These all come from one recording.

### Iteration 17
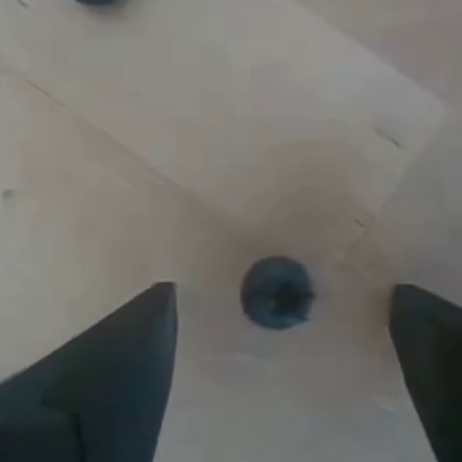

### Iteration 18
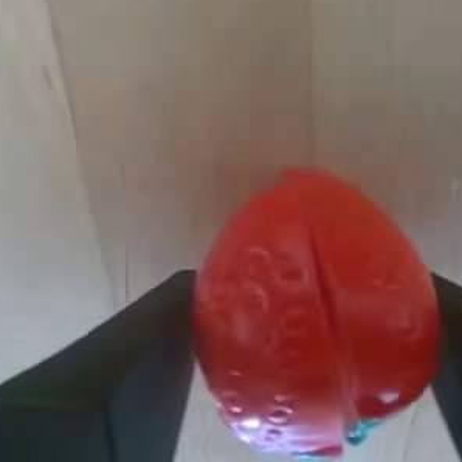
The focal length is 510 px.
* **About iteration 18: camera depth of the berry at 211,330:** 3.1 inches
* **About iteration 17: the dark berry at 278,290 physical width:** 0.6 inches
